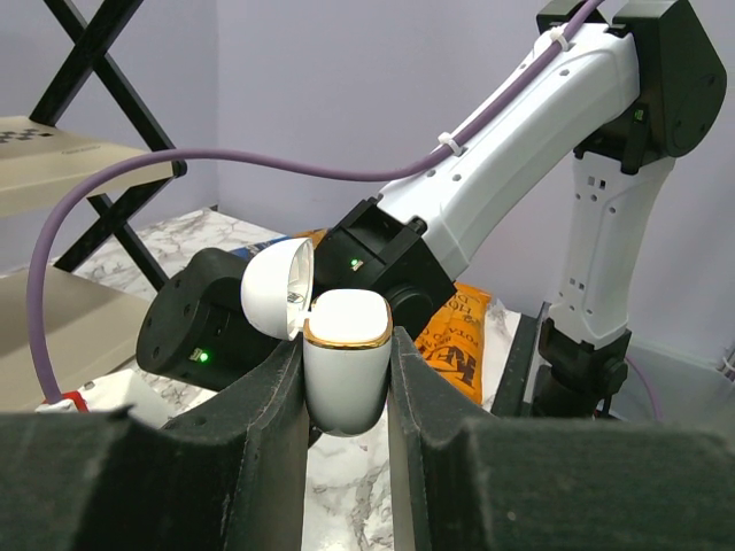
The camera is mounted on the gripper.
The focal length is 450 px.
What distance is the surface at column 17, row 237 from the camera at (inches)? ~25.4 inches
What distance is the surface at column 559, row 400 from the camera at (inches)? ~20.4 inches
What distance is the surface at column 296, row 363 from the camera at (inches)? ~4.3 inches
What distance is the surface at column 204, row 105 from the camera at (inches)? ~36.2 inches
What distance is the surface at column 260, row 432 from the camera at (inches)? ~2.7 inches
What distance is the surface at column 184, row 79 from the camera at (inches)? ~33.6 inches
